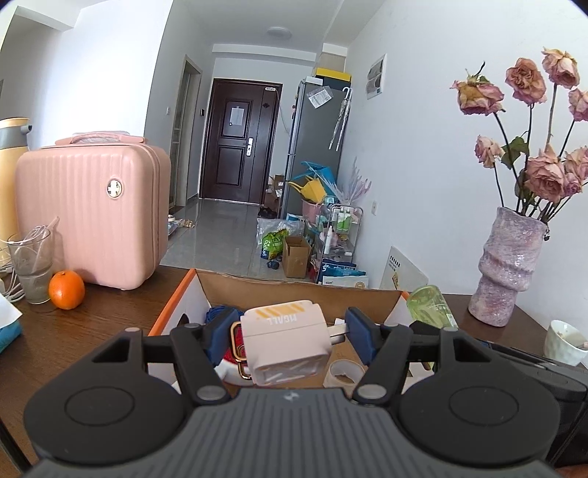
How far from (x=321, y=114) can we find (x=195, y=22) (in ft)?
6.79

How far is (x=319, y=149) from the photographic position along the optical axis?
281.4 centimetres

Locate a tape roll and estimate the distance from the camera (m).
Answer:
(344,373), 0.288 m

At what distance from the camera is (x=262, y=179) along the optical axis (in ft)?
14.85

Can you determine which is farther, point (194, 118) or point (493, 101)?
point (194, 118)

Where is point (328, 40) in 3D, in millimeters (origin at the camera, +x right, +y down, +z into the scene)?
(465, -2623, 2787)

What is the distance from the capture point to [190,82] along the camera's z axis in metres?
3.24

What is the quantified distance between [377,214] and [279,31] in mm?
2997

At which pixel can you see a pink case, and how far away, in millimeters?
[92,213], 333 millimeters

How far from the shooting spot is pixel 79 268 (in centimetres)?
36.0

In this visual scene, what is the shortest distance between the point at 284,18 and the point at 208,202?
302.7 cm

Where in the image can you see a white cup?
(566,342)

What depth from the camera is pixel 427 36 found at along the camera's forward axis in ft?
3.50

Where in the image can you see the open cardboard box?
(279, 285)

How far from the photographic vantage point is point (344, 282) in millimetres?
1675

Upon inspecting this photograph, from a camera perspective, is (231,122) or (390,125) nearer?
(390,125)

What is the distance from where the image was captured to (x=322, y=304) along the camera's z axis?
407 mm

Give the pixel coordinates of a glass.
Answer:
[33, 268]

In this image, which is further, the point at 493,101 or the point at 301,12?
the point at 301,12

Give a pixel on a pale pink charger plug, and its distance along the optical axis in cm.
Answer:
[285, 340], 12.3 cm

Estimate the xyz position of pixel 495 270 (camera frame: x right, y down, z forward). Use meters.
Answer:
(0.404, 0.049, 0.435)

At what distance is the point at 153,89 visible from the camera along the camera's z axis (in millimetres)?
2106

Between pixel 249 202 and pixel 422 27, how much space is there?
388.8 centimetres
